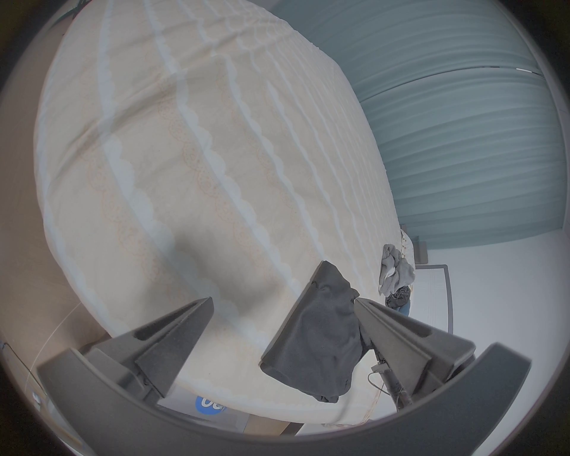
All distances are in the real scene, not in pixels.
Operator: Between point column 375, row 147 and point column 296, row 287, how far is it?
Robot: 105.7 centimeters or so.
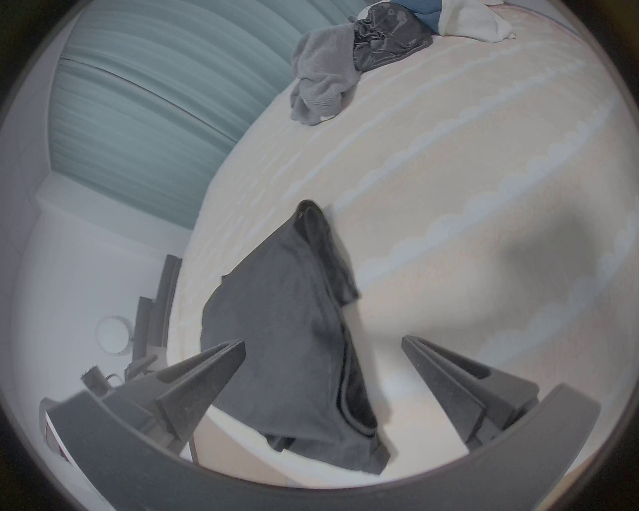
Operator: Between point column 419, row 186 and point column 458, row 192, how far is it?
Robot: 2.9 centimeters or so.
